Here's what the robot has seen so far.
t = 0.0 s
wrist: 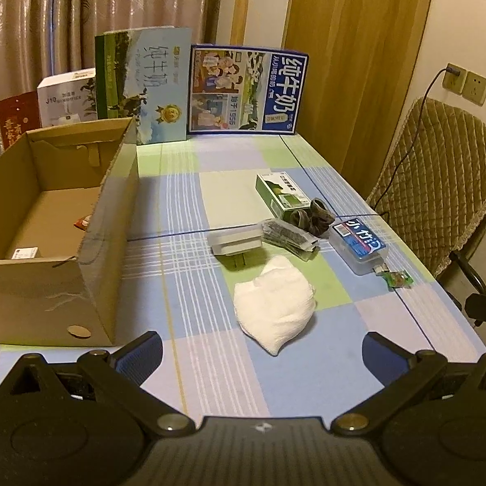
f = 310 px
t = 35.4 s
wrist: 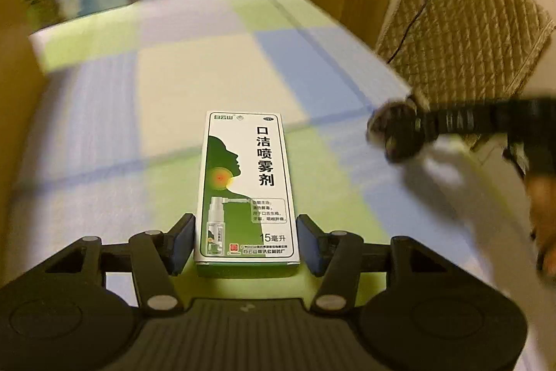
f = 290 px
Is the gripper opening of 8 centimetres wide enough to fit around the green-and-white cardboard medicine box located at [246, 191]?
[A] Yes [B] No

A

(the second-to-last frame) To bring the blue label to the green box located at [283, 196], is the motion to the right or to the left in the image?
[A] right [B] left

B

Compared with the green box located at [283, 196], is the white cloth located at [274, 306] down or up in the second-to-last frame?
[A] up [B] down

B

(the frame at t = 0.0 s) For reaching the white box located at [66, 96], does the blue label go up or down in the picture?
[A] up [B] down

A

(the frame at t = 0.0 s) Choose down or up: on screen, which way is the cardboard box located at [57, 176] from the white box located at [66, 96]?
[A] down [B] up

A

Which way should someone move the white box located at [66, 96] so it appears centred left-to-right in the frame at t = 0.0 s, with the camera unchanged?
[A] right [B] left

A

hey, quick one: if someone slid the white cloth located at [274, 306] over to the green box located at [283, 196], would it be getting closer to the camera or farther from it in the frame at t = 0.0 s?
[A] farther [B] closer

A

